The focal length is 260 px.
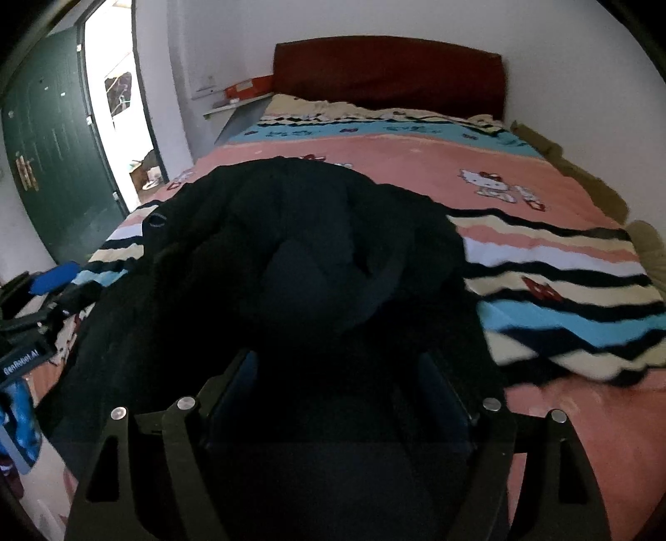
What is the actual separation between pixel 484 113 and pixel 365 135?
0.975 metres

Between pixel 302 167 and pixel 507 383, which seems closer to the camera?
pixel 507 383

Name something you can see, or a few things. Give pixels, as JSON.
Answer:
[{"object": "green door", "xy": [54, 158]}]

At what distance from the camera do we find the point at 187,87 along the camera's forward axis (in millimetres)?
895

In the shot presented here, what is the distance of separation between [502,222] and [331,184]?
0.391m

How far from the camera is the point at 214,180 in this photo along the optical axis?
26.8 cm

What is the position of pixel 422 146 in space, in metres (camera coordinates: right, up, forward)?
(0.305, 0.495, 0.800)

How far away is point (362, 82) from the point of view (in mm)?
1187

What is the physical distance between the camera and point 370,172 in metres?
0.632

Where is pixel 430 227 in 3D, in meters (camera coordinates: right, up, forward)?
(0.111, 0.066, 0.290)

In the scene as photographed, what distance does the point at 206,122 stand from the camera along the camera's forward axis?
3.800 feet

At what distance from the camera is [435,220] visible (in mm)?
302

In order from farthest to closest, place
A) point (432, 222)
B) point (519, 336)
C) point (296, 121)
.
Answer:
1. point (296, 121)
2. point (432, 222)
3. point (519, 336)

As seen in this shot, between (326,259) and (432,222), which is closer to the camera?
(326,259)

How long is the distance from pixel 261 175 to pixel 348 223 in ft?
0.366

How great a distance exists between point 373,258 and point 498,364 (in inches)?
6.52

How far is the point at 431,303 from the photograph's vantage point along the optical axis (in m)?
0.254

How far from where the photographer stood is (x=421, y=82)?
111.9cm
